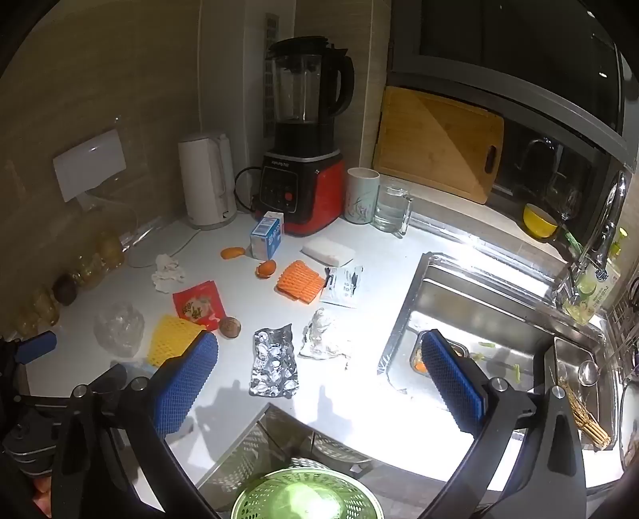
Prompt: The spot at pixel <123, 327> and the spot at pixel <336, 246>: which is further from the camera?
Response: The spot at pixel <336, 246>

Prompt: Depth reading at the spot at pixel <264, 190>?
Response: 23.5 inches

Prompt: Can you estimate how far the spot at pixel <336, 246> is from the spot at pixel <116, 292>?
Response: 20.7 inches

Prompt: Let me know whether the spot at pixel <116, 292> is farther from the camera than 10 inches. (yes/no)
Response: Yes

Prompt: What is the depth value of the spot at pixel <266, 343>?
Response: 14.3 inches

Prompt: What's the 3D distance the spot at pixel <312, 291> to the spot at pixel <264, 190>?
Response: 12.1 inches

